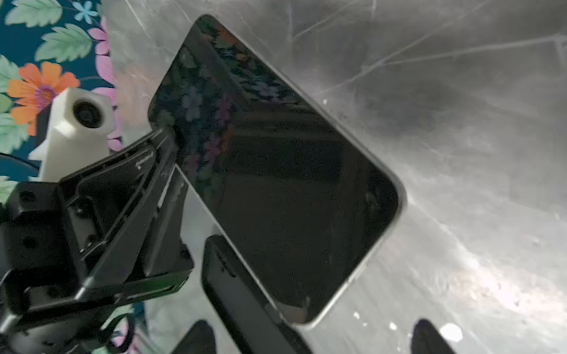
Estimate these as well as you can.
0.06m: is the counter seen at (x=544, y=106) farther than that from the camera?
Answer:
Yep
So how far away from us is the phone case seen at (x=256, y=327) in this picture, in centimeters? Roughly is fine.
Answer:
32cm
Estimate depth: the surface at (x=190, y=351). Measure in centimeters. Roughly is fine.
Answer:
8cm
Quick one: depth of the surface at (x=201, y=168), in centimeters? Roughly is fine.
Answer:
18cm
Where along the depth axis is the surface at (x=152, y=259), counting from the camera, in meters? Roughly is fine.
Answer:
0.21m
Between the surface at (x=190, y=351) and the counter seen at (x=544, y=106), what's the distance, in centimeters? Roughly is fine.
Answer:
15cm
